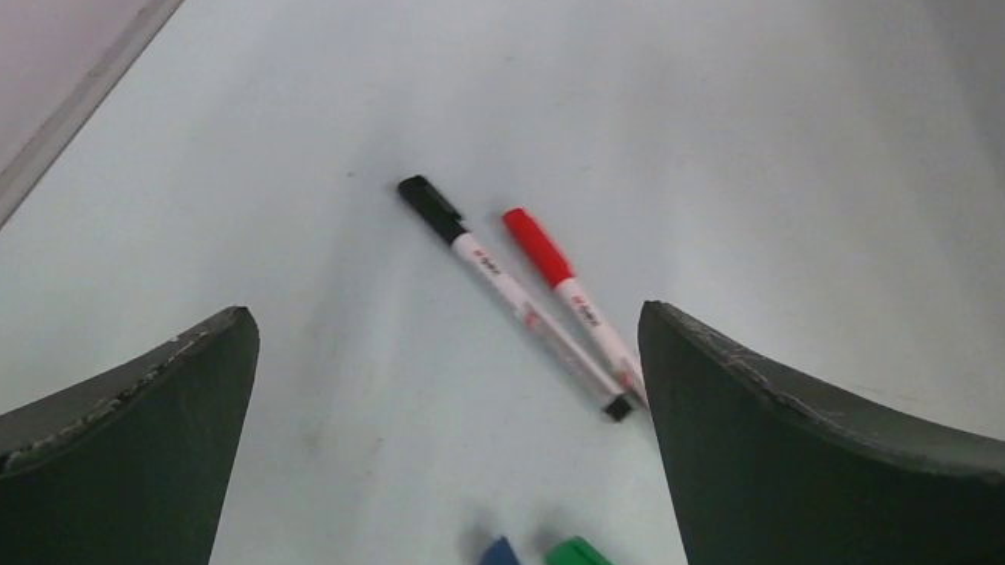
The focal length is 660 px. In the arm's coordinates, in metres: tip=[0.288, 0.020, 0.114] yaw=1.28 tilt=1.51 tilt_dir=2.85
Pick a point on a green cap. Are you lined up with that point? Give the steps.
Green cap: pixel (576, 562)
Going straight down, the gripper lands at: (447, 474)
Offset right in the image ≈ 0.041 m
Offset up in the image ≈ -0.030 m
Image right, in the arm's axes = (cos(yaw), sin(yaw)) = (cos(1.28), sin(1.28)) = (0.287, 0.958)
Image up, in the arm's axes = (-sin(yaw), cos(yaw)) = (-0.958, 0.287)
Move = offset right × image right + offset up × image up = 0.041 × (0.287, 0.958) + (-0.030) × (-0.958, 0.287) = (0.041, 0.031) m
Goal = tip + move = (0.288, 0.020) + (0.041, 0.031) = (0.329, 0.051) m
Length of the move = √(0.041² + 0.031²) = 0.051 m
Lined up (within 0.02 m)? 0.051 ≥ 0.02, so no
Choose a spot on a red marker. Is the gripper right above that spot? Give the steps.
Red marker: pixel (532, 239)
Going straight down, the gripper lands at: (447, 474)
Offset right in the image ≈ 0.037 m
Offset up in the image ≈ 0.098 m
Image right, in the arm's axes = (cos(yaw), sin(yaw)) = (cos(1.28), sin(1.28)) = (0.287, 0.958)
Image up, in the arm's axes = (-sin(yaw), cos(yaw)) = (-0.958, 0.287)
Move = offset right × image right + offset up × image up = 0.037 × (0.287, 0.958) + 0.098 × (-0.958, 0.287) = (-0.083, 0.064) m
Goal = tip + move = (0.288, 0.020) + (-0.083, 0.064) = (0.205, 0.084) m
Length of the move = √((-0.083)² + 0.064²) = 0.105 m
Lined up (within 0.02 m)? 0.105 ≥ 0.02, so no
